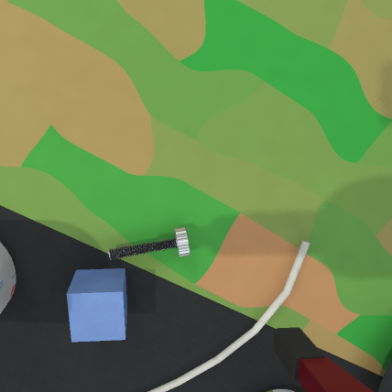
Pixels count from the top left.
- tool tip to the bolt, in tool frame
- 12 millimetres right, 6 millimetres up, 106 millimetres forward.
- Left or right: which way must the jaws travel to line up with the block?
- Left.
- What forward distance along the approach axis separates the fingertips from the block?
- About 86 millimetres.
